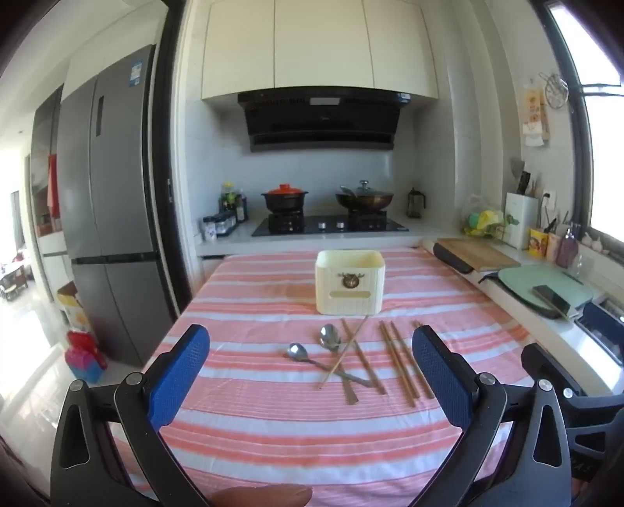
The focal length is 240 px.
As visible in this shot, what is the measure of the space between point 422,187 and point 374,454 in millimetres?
1479

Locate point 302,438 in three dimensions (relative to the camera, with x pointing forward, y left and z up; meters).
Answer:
(0.266, 0.010, -0.250)

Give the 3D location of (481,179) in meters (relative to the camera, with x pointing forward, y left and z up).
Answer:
(0.997, -0.916, 0.422)

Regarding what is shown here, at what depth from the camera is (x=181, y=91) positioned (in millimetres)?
719

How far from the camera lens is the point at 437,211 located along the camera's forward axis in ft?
3.995

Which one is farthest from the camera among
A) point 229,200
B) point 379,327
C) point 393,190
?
point 393,190

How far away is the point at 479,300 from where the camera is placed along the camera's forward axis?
0.564m

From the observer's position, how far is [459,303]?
22.33 inches

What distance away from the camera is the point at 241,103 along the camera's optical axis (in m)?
0.981

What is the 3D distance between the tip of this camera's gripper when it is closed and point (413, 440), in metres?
0.283

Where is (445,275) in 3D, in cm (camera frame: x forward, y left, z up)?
(74.0, -47.0, -5.8)

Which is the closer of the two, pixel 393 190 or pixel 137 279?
pixel 137 279

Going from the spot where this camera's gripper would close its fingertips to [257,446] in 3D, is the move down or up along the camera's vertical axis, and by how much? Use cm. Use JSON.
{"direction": "down", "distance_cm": 22.3}

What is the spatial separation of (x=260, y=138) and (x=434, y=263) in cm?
114.9

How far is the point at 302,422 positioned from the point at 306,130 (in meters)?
1.363

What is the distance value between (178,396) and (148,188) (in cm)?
106.4

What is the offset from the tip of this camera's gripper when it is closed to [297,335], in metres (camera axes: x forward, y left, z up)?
(0.370, 0.026, -0.132)

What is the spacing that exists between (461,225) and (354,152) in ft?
2.616

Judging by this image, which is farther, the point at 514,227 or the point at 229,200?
the point at 229,200

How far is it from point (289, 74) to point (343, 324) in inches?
44.61

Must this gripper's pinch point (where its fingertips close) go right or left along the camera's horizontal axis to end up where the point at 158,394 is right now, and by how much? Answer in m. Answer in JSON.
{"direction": "left", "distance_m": 0.052}

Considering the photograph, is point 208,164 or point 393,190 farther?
point 393,190

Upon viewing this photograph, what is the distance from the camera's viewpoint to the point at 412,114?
1.317 metres

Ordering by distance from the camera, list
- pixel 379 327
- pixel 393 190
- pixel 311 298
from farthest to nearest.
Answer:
1. pixel 393 190
2. pixel 311 298
3. pixel 379 327

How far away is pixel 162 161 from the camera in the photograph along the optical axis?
0.790m

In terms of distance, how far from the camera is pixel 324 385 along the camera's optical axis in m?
0.367

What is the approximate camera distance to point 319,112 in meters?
1.165
